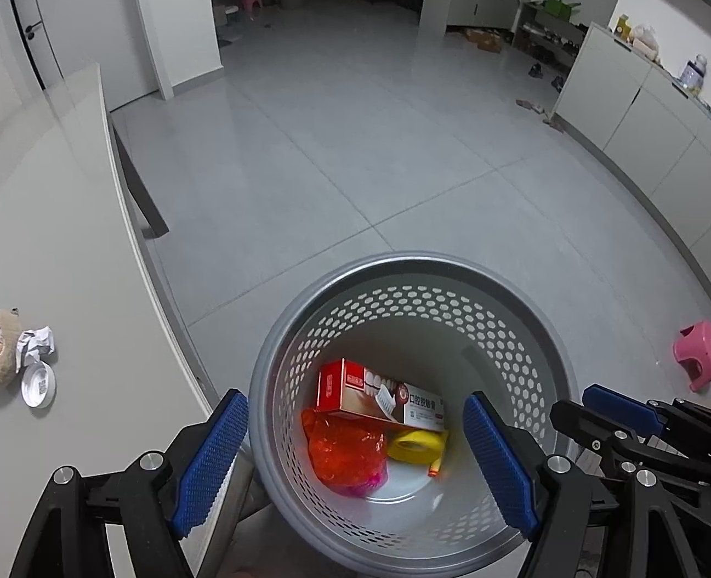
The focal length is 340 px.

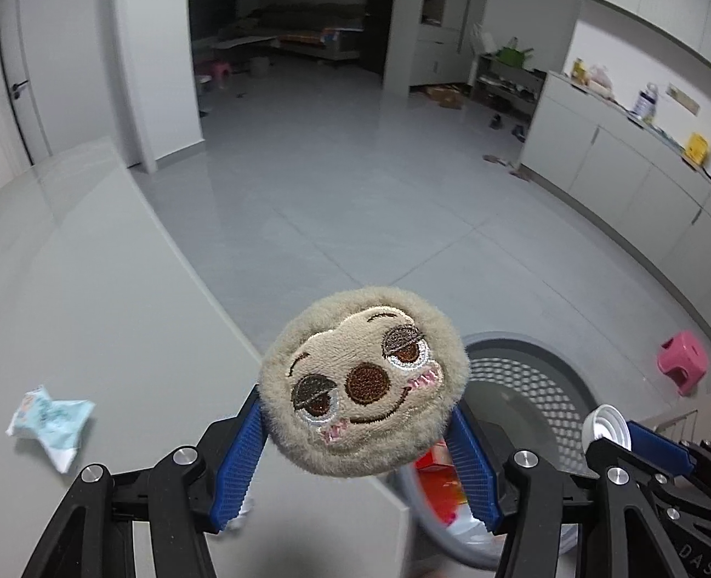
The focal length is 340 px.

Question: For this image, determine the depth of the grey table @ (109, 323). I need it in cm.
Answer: approx. 30.2cm

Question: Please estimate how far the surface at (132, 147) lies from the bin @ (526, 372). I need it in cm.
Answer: approx. 257.7cm

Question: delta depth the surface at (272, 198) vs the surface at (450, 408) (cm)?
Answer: approx. 158.9cm

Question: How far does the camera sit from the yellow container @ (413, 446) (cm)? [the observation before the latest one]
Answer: approx. 39.2cm

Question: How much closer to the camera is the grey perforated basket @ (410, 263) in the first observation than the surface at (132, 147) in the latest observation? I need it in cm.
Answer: 156.3cm

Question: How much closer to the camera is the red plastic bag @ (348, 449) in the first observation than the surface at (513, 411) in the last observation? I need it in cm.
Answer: 8.5cm

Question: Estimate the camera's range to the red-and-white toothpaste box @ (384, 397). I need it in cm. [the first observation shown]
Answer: approx. 35.1cm

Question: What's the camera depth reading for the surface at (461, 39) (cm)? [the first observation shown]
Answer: approx. 253.3cm

